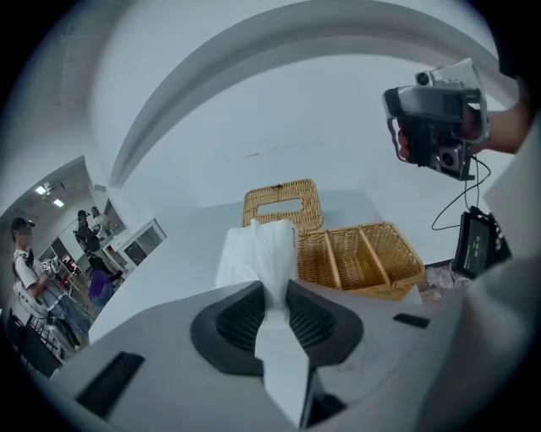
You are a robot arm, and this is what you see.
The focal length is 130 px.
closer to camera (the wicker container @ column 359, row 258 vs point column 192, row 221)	wicker container @ column 359, row 258
